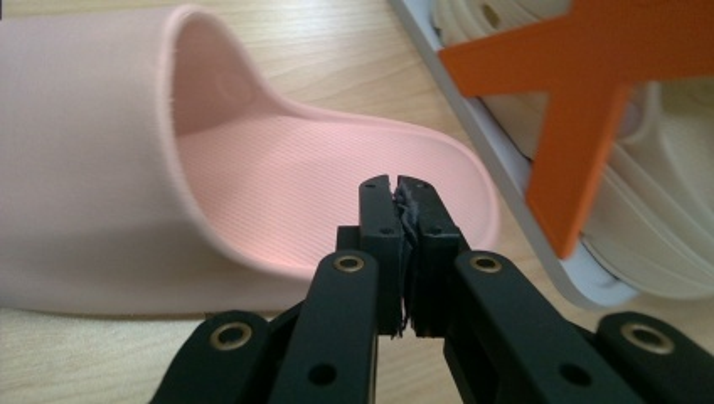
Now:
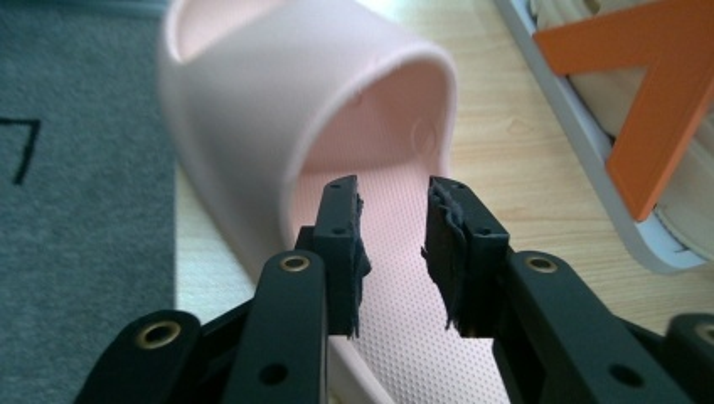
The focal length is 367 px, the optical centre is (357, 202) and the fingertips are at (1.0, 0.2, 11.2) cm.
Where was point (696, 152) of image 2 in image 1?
[612, 181]
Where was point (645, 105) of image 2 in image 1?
[553, 135]
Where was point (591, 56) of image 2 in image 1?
[496, 78]
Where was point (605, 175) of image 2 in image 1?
[525, 208]
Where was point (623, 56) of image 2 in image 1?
[525, 80]
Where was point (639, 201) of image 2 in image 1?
[560, 236]
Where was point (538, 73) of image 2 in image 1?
[448, 94]
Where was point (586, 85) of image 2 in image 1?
[499, 105]
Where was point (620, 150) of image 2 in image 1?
[537, 180]
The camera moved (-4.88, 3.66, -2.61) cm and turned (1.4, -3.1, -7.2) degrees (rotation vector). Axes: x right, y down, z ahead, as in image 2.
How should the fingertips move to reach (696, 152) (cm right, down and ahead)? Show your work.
In image 1: (612, 181)
Lens distortion: small
With the camera's turn undone = (612, 181) rotated by (-1.4, 3.1, 7.2) degrees = (643, 224)
Parallax in y = 224 − 152 = 72 px
Pixels from centre = 224 − 202 = 22 px
Depth = (focal length × move down − pixels from centre × move ahead) / parallax = (367 × 3.66 − 22 × (-2.61)) / 72 = (1343.22 − (-57.42)) / 72 = 1400.64 / 72 = 19.5 cm
Right of the camera ≈ 18.2 cm
Down from the camera ≈ -2.7 cm
Offset = (right, down, depth) − fingertips = (18.2, -2.7, 19.5) − (1.0, 0.2, 11.2) = (17.2, -2.9, 8.3) cm
Between the fingers? no
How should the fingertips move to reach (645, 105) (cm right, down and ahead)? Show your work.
In image 1: (553, 135)
Lens distortion: small
With the camera's turn undone = (553, 135) rotated by (-1.4, 3.1, 7.2) degrees = (585, 169)
Parallax in y = 169 − 105 = 64 px
Pixels from centre = 169 − 202 = -33 px
Depth = (focal length × move down − pixels from centre × move ahead) / parallax = (367 × 3.66 − (-33) × (-2.61)) / 64 = (1343.22 − 86.13) / 64 = 1257.09 / 64 = 19.6 cm
Right of the camera ≈ 15.6 cm
Down from the camera ≈ -5.2 cm
Offset = (right, down, depth) − fingertips = (15.6, -5.2, 19.6) − (1.0, 0.2, 11.2) = (14.6, -5.4, 8.4) cm
Between the fingers? no
